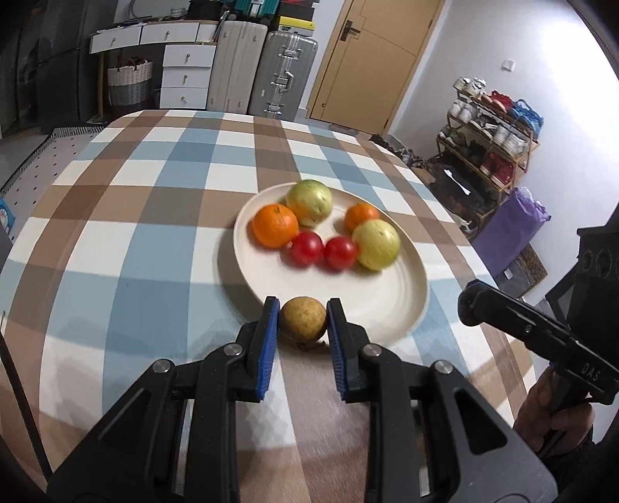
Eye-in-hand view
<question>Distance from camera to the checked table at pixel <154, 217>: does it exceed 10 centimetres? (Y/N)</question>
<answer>Y</answer>
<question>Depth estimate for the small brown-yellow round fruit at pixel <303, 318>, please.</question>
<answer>Measured from the camera, the small brown-yellow round fruit at pixel <303, 318> is 10.8 centimetres away.</answer>
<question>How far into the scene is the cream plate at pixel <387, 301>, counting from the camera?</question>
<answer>The cream plate at pixel <387, 301> is at a depth of 22.0 centimetres.</answer>
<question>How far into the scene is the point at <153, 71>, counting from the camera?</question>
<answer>The point at <153, 71> is at a depth of 110.8 centimetres.</answer>
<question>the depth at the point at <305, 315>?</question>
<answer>Looking through the camera, the point at <305, 315> is about 10.9 centimetres away.</answer>
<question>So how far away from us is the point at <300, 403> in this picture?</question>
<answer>Measured from the camera, the point at <300, 403> is 13.7 centimetres away.</answer>
